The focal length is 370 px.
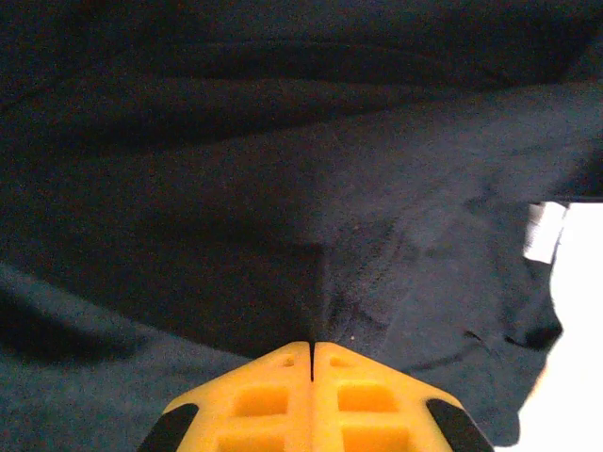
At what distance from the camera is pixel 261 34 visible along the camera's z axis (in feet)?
0.382

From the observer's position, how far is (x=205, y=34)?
0.111m

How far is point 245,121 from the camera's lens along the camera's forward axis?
116 mm

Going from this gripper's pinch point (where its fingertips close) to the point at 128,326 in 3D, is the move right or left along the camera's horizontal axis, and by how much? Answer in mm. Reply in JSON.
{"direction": "left", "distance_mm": 59}

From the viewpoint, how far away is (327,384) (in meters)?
0.069

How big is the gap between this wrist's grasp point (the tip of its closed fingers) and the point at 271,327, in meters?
0.030

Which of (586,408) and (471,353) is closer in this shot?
(471,353)

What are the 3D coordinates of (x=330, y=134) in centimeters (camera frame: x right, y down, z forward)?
(0.8, -3.0, 12.0)

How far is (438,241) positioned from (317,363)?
0.111 m

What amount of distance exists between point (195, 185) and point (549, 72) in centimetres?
16.6

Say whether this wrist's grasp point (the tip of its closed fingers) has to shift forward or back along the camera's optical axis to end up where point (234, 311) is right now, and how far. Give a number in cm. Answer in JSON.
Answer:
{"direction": "forward", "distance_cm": 2.7}

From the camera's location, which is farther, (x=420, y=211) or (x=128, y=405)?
(x=420, y=211)

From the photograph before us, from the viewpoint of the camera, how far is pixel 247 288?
0.121 meters

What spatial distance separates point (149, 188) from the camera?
107 millimetres

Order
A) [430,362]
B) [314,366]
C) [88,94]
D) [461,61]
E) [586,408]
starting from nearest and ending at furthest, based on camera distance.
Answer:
[314,366], [88,94], [461,61], [430,362], [586,408]

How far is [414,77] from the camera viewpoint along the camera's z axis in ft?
0.462

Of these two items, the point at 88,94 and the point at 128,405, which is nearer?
the point at 88,94

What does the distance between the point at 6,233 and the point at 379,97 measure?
0.413ft

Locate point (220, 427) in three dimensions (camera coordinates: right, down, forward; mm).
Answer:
(-13, 32, 58)

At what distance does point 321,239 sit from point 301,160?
0.030 metres

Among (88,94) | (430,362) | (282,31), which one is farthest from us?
(430,362)

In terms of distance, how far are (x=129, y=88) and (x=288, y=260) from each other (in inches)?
2.79

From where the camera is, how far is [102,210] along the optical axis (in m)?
0.106

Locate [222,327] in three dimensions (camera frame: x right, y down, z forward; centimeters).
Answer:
(-2.7, 3.3, 12.2)

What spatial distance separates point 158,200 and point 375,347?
11.3cm

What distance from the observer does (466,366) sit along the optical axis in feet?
0.681

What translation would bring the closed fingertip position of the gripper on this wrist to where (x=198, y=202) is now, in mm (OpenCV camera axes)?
(-34, -42, 18)
